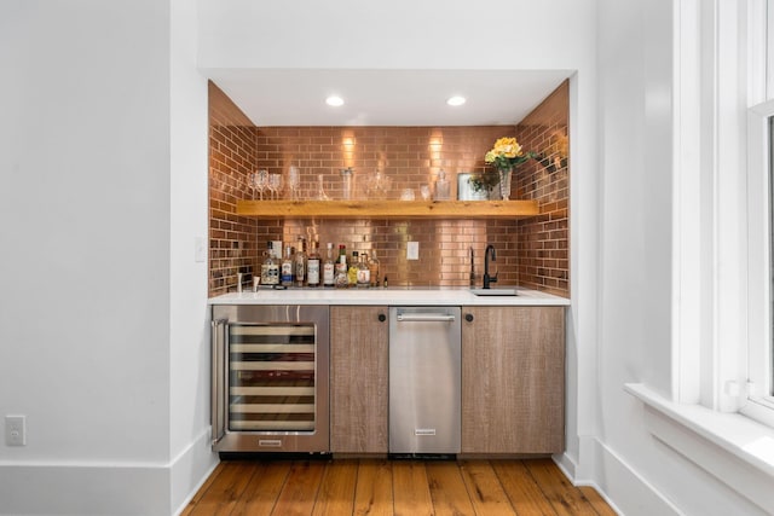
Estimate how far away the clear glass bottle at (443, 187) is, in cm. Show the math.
Edges: (442, 170), (442, 200)
Actual size ≈ 20.7 cm
Size in the image = 200 - 170 = 30 px
Focal length ≈ 440 px
Distance from the camera = focal length · actual size / size in the image = 440 · 20.7 / 30 = 303.6 cm
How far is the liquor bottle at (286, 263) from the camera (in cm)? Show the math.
Edges: (288, 245), (287, 286)
Actual size ≈ 27.9 cm
Size in the image = √((288 - 287)² + (286 - 245)²) = 41 px
Distance from the camera = focal length · actual size / size in the image = 440 · 27.9 / 41 = 299.4 cm
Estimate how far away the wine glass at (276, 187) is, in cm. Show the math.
Edges: (275, 173), (275, 198)
Actual size ≈ 16.7 cm
Size in the image = 198 - 173 = 25 px
Distance from the camera = focal length · actual size / size in the image = 440 · 16.7 / 25 = 293.9 cm
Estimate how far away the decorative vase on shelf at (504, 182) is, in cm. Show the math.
Edges: (505, 167), (505, 200)
Actual size ≈ 20.3 cm
Size in the image = 200 - 167 = 33 px
Distance from the camera = focal length · actual size / size in the image = 440 · 20.3 / 33 = 270.7 cm
